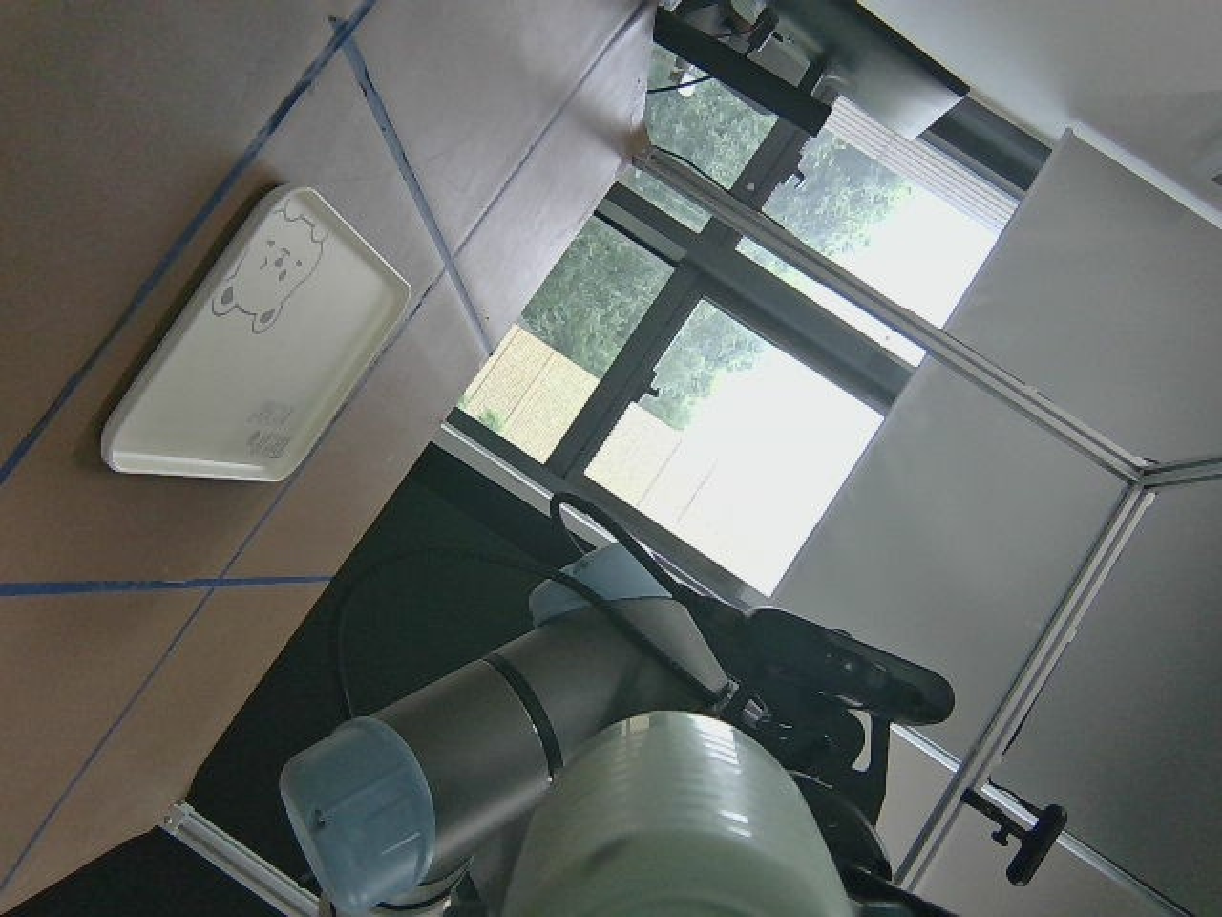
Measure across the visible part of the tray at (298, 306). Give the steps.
True size ≈ 22.4 cm
Edges: (178, 475), (353, 229)
Size in the image = √((353 - 178)² + (475 - 229)²) = 302 px
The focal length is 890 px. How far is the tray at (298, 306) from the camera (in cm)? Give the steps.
Distance = focal length · true size / size in the image = 890 · 22.4 / 302 = 66.0 cm
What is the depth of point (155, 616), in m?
0.79
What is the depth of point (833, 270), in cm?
131.1
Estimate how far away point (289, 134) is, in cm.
54.0
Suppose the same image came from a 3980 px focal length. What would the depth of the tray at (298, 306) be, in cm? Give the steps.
Distance = focal length · true size / size in the image = 3980 · 22.4 / 302 = 295.2 cm
